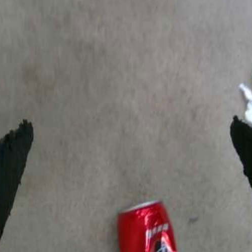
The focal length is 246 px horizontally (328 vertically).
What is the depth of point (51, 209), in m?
0.267
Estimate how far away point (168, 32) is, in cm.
39.9
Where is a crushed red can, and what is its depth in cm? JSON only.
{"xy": [147, 247], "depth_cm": 25.0}
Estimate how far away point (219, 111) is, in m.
0.405
